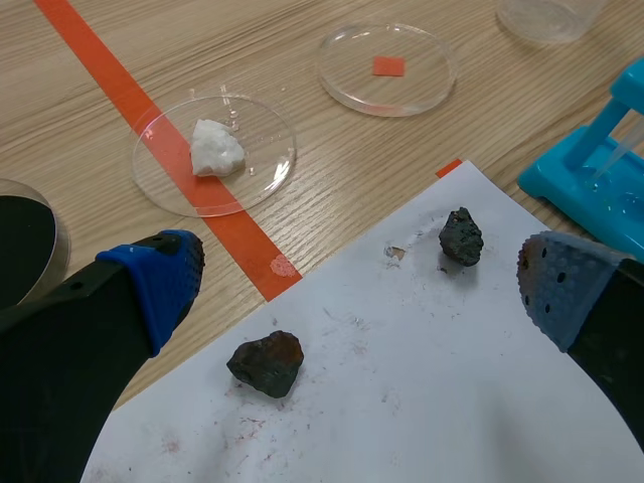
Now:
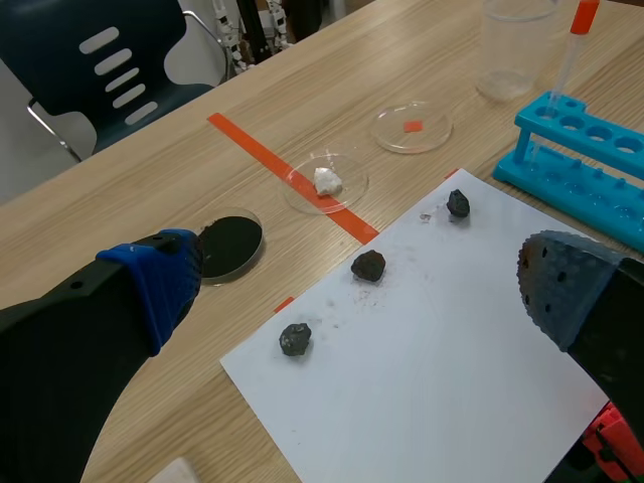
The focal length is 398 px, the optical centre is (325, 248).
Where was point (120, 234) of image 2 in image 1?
out of view
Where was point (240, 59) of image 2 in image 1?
out of view
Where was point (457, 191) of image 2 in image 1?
[464, 213]
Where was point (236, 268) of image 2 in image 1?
out of view
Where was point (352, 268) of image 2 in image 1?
[231, 366]
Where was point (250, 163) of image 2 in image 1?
[82, 89]
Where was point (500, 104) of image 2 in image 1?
[534, 52]
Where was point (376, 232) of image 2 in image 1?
[296, 275]
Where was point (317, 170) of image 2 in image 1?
[199, 125]
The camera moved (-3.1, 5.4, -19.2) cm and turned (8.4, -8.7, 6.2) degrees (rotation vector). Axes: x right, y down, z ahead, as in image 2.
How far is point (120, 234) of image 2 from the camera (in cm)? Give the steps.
Match in image 1: out of view, so can't triangulate
Estimated depth ≈ 43.0 cm
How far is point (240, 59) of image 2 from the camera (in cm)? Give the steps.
Match in image 1: out of view, so can't triangulate
Estimated depth ≈ 137.6 cm
